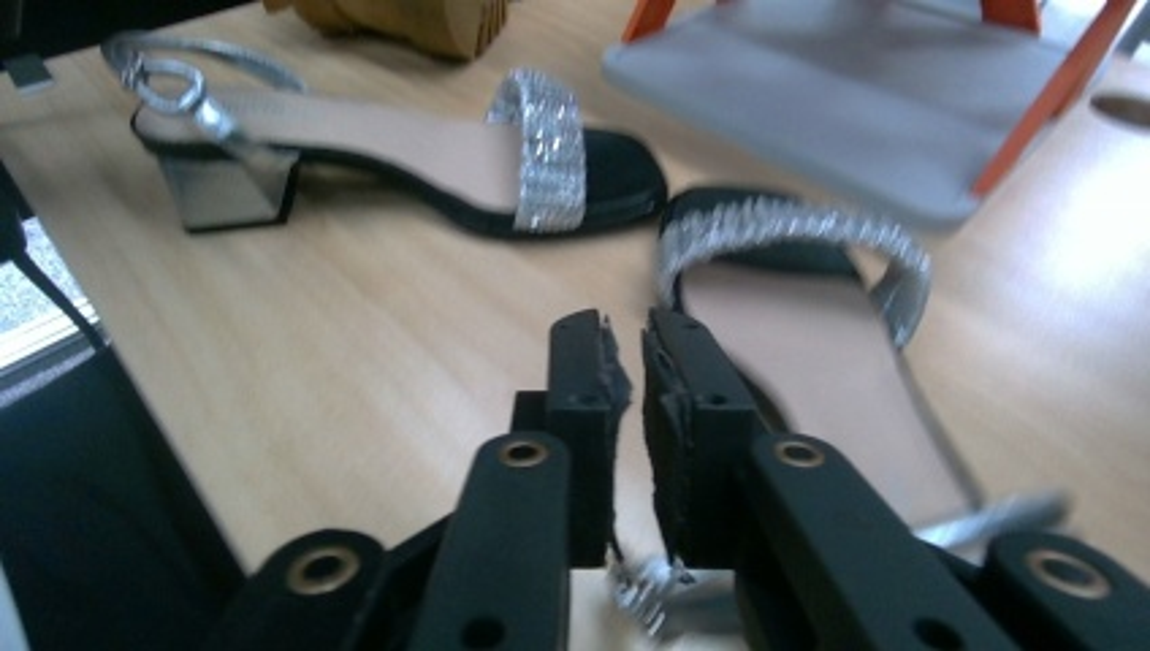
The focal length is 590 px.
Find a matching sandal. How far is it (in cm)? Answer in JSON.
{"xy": [524, 174], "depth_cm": 26.0}
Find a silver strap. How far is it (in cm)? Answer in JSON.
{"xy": [532, 104], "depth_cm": 27.5}
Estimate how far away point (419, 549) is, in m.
0.065
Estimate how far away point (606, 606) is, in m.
0.172
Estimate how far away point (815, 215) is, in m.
0.219
